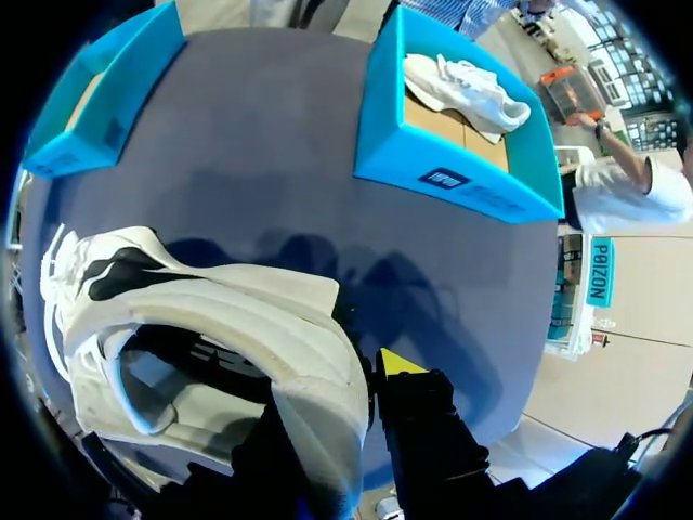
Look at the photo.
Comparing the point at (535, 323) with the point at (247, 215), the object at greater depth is the point at (535, 323).
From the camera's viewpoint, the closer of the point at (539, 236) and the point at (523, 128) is the point at (523, 128).
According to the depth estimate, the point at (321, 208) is 0.292 m from the camera.
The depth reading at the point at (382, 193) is 0.320 m.
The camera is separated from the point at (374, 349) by 0.324 m.
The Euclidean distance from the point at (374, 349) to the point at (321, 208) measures 0.215 m.
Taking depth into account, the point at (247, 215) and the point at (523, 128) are 0.588 m apart.
